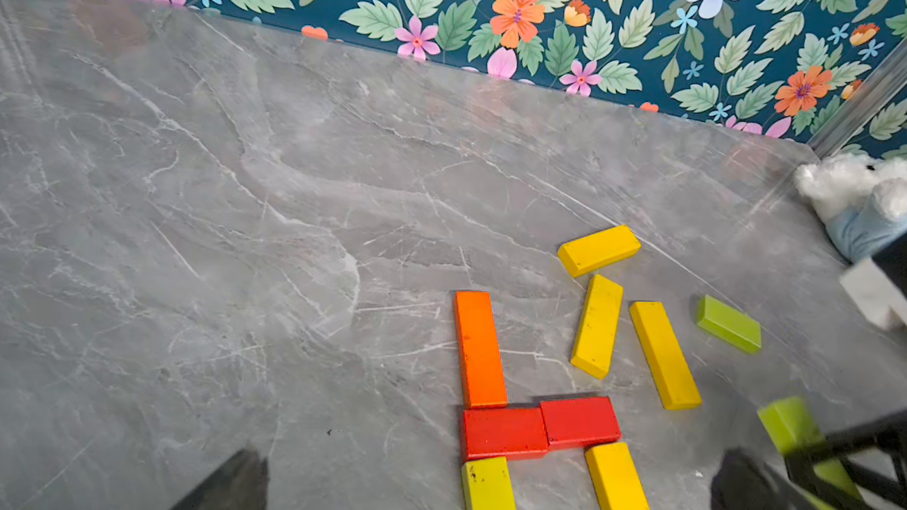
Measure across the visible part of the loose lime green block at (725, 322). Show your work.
True size: about 7.0 cm
Opposite edges: (697, 307), (762, 342)
Size in pixels = sqrt((762 - 697)^2 + (342 - 307)^2) = 74 px
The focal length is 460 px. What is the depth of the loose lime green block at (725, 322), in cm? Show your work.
Depth = focal length * true size / size in pixels = 460 * 7.0 / 74 = 43.5 cm
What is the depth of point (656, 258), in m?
0.503
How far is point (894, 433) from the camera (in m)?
0.223
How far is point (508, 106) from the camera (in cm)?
60.4
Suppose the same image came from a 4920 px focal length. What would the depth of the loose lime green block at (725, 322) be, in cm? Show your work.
Depth = focal length * true size / size in pixels = 4920 * 7.0 / 74 = 465.4 cm
